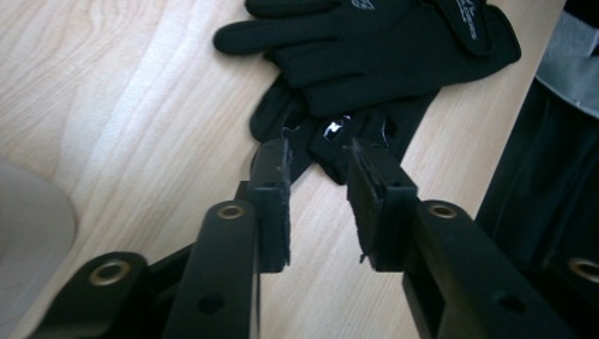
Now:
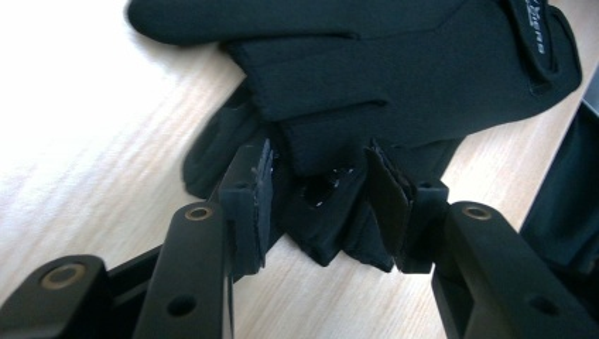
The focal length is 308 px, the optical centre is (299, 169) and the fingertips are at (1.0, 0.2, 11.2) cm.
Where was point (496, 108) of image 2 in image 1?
[442, 75]
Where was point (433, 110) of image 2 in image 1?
[395, 77]
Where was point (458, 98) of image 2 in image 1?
[413, 69]
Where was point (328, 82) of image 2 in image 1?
[326, 64]
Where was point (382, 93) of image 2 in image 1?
[360, 68]
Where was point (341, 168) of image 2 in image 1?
[342, 114]
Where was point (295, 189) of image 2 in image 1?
[317, 128]
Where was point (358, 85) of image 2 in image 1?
[344, 65]
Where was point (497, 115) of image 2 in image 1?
[444, 79]
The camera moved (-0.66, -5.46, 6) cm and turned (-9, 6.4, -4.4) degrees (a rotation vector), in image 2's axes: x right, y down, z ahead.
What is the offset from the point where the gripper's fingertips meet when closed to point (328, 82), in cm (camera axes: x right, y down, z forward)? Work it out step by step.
Same point in image 1: (326, 64)
Lens distortion: small
Corrected for the turn = (326, 64) rotated by (9, -6.4, 4.4) degrees = (303, 8)
Disparity in y = 8 - 82 = -74 px
Pixels from centre = 8 - 169 = -161 px
Depth = (focal length * move down - pixels from centre * move ahead) / disparity = (308 * (-5.46) - (-161) * 6) / (-74) = (-1681.68 - (-966)) / (-74) = -715.68 / (-74) = 9.7 cm
Right of the camera = (x - centre x) * depth / focal length = (328 - 299) * 9.7 / 308 = 0.9 cm
Down from the camera = (y - centre y) * depth / focal length = (82 - 169) * 9.7 / 308 = -2.7 cm
Offset = (right, down, depth) - fingertips = (0.9, -2.7, 9.7) - (1.0, 0.2, 11.2) = (-0.1, -2.9, -1.5) cm
Between the fingers? no
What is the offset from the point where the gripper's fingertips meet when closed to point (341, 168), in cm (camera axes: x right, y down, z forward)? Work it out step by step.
Same point in image 1: (342, 114)
Lens distortion: small
Corrected for the turn = (342, 114) rotated by (9, -6.4, 4.4) degrees = (314, 65)
Disparity in y = 65 - 168 = -103 px
Pixels from centre = 65 - 169 = -104 px
Depth = (focal length * move down - pixels from centre * move ahead) / disparity = (308 * (-5.46) - (-104) * 6) / (-103) = (-1681.68 - (-624)) / (-103) = -1057.68 / (-103) = 10.3 cm
Right of the camera = (x - centre x) * depth / focal length = (341 - 299) * 10.3 / 308 = 1.4 cm
Down from the camera = (y - centre y) * depth / focal length = (168 - 169) * 10.3 / 308 = 0.0 cm
Offset = (right, down, depth) - fingertips = (1.4, 0.0, 10.3) - (1.0, 0.2, 11.2) = (0.4, -0.2, -0.9) cm
Between the fingers? yes
